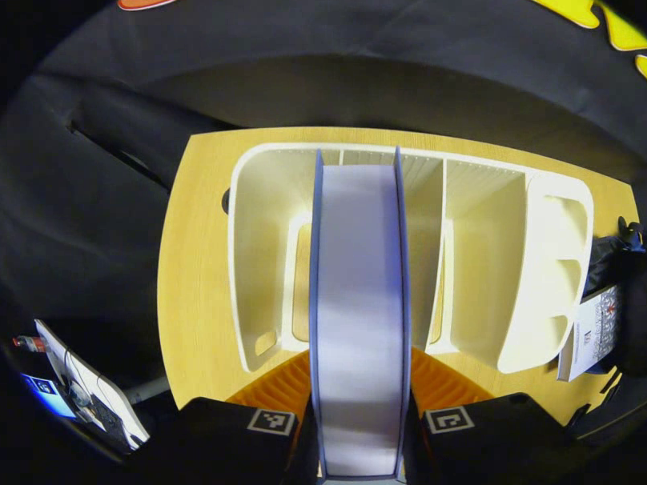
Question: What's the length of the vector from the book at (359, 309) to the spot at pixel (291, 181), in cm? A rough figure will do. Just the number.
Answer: 17

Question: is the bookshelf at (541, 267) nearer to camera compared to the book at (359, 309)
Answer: no

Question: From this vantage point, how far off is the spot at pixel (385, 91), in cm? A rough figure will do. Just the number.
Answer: 27

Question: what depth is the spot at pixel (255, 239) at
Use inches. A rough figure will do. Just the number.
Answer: 9

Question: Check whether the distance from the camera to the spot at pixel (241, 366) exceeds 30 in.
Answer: no

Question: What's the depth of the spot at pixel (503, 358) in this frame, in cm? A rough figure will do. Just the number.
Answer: 17

